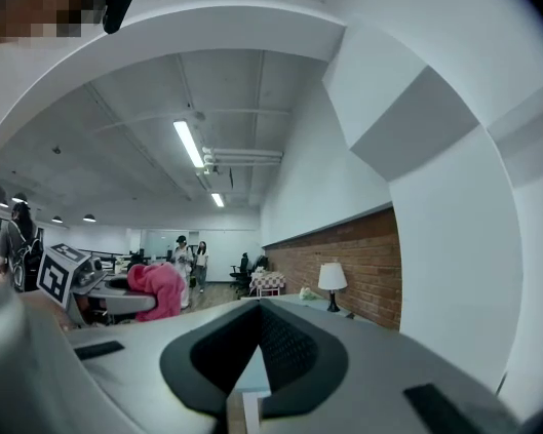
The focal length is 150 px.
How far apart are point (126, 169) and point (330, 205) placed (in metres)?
4.42

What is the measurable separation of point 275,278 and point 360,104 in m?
2.64

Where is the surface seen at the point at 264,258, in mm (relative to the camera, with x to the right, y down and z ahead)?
(-193, 1138, 4166)

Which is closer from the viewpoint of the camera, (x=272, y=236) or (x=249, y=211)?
(x=272, y=236)

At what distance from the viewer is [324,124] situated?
3.576 ft

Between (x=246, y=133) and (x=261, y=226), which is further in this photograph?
(x=261, y=226)

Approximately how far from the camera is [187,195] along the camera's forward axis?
479.0 centimetres

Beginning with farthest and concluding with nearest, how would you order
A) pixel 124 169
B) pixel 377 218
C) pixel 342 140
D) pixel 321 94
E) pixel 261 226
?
pixel 261 226, pixel 124 169, pixel 321 94, pixel 342 140, pixel 377 218

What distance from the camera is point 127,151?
7.311 ft

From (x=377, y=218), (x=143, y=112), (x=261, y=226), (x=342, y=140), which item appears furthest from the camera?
(x=261, y=226)

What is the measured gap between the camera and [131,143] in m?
2.07

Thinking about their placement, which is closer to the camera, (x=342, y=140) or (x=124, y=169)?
(x=342, y=140)

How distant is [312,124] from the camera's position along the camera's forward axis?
129.4 centimetres

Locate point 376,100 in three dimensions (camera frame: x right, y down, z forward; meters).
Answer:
(0.341, -0.372, 0.375)

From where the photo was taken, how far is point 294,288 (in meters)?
2.20

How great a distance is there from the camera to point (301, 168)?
162.9cm

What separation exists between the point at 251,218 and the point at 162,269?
5.36 metres

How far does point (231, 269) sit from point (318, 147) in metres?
4.85

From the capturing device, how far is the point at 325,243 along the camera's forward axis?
1397 mm

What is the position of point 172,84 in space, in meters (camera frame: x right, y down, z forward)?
(-1.167, -1.628, 1.310)

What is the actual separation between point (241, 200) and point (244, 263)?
2.15m

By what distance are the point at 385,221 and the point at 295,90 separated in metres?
1.76

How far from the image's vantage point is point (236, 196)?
4.90 m
